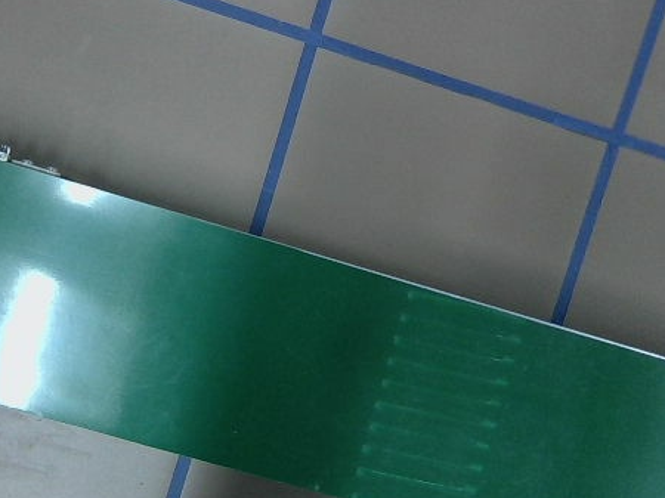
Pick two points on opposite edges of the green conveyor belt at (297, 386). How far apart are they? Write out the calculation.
True span ≈ 14.4 cm
Edge pixels: (274, 477), (331, 260)
Span in pixels = sqrt((331 - 274)^2 + (477 - 260)^2) = 224 px
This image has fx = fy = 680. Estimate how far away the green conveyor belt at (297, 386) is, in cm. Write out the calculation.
Depth = focal length * true span / span in pixels = 680 * 14.4 / 224 = 43.7 cm
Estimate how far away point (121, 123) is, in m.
0.504
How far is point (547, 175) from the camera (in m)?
0.523
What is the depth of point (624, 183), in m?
0.527
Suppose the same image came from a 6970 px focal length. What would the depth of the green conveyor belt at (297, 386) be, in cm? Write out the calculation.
Depth = focal length * true span / span in pixels = 6970 * 14.4 / 224 = 448.1 cm
